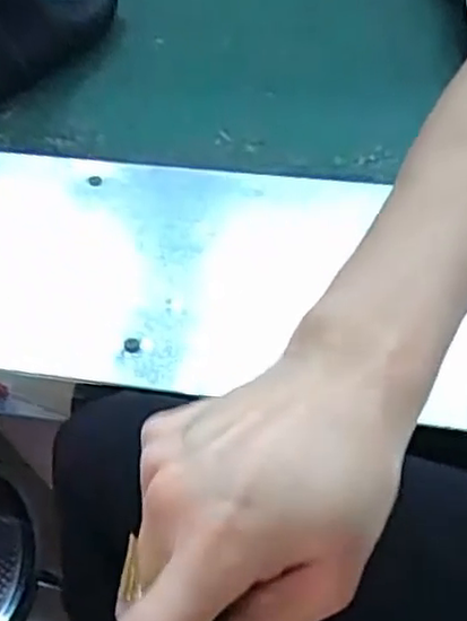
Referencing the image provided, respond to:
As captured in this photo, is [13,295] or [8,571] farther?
[8,571]

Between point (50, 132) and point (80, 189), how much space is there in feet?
0.457

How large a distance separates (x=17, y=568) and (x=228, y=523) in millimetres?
607

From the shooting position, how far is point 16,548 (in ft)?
2.423

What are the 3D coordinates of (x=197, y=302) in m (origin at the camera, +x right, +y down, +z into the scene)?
(-0.029, -0.005, 0.605)

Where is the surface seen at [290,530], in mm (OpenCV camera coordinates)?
(16, 62, 210)

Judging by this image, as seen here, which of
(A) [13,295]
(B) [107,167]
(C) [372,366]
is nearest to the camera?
(C) [372,366]

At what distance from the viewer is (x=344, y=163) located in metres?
0.715

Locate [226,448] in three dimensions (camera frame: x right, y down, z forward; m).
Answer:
(-0.002, 0.041, 0.224)

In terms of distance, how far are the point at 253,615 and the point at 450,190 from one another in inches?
6.51

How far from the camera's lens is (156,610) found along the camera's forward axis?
18.6cm

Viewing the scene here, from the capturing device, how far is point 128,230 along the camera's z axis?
2.009ft

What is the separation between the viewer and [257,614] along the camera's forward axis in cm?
21.6

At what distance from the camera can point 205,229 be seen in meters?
0.619

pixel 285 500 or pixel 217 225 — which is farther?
pixel 217 225

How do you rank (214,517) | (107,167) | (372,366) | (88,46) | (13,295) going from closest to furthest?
(214,517) < (372,366) < (13,295) < (107,167) < (88,46)

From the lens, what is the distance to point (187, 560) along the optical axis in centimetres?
19.3

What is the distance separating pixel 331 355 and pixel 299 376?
12 mm

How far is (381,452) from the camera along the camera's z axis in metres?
0.231

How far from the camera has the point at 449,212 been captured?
0.937ft

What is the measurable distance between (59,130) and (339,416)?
596mm

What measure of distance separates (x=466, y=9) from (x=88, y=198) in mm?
449
